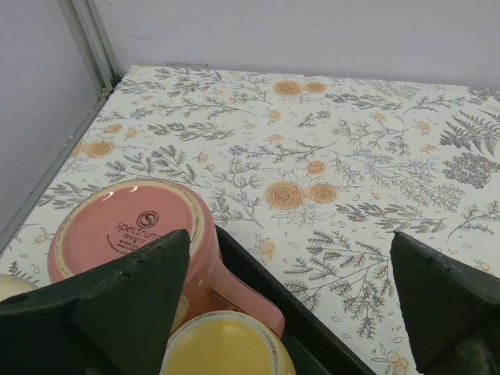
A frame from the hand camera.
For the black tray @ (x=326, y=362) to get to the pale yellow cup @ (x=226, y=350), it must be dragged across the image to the left.
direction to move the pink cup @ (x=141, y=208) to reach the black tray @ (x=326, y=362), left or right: right
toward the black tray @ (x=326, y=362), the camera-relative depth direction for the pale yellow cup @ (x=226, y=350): farther
